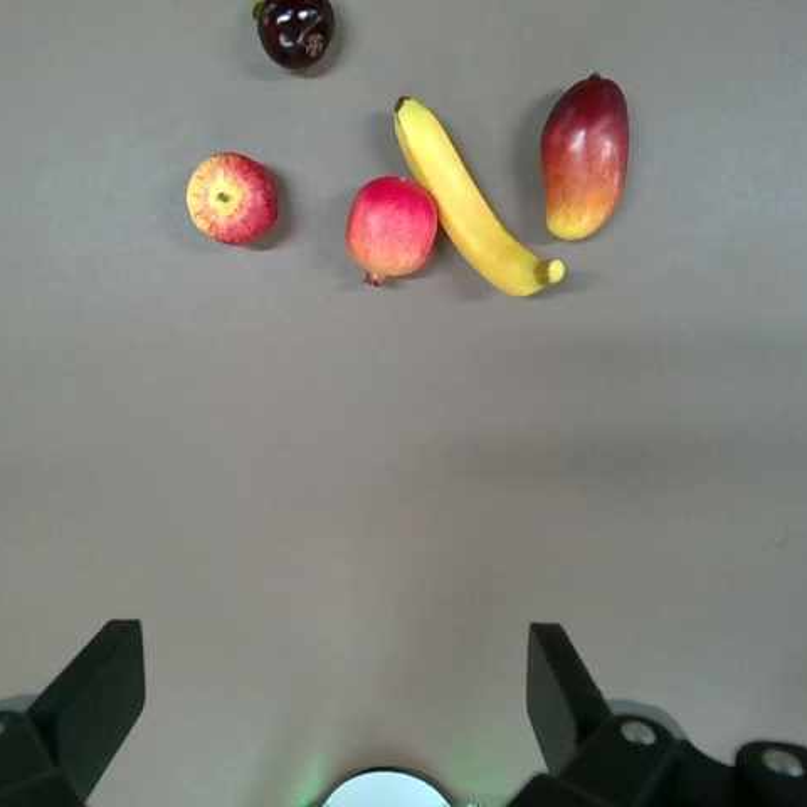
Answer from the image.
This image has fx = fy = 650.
Listing the slim yellow banana and the dark round fruit @ (x=296, y=31) by position from left to right, someone accidentally reversed the order. Which ended up first, the slim yellow banana or the dark round fruit @ (x=296, y=31)? the slim yellow banana
Sweeping sideways from the photo's centre, which direction gets you to the edge without ever passing the elongated red-yellow mango, right or left? left
If the dark round fruit @ (x=296, y=31) rolls and bumps the elongated red-yellow mango, does the elongated red-yellow mango get pushed right or left as the camera sees it? right
If this image were a map with north pointing down, which of the dark round fruit @ (x=296, y=31) or the slim yellow banana would lie further north? the slim yellow banana
